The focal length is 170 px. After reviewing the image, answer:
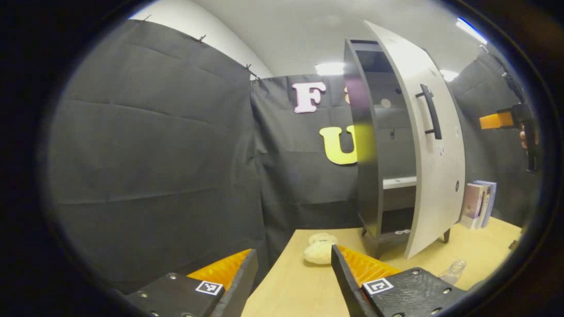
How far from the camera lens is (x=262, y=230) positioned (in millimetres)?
1099

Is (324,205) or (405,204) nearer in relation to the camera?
(405,204)

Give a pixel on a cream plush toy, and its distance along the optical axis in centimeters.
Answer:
(319, 247), 54.1 centimeters

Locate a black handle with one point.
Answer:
[432, 111]

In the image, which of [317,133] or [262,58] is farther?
[262,58]

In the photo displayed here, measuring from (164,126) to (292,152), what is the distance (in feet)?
2.707

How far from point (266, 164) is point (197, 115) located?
23.75 inches

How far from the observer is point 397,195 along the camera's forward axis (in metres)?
0.668

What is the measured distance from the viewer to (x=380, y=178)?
18.27 inches

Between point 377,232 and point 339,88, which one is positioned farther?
point 339,88

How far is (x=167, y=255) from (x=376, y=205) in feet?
2.822

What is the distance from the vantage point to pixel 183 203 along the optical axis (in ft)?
2.092

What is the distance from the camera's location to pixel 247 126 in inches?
47.87

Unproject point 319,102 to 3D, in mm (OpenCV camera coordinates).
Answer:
(292, -498, 1219)

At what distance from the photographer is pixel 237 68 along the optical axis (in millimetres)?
1203

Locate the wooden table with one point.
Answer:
(289, 305)

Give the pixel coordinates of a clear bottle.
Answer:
[452,271]

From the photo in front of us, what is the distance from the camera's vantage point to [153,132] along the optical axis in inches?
21.29

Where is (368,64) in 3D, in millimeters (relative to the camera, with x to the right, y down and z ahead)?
(425, -536, 622)

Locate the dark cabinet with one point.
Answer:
(367,145)

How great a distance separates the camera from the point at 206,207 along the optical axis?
0.753 metres

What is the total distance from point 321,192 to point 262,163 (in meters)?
0.475
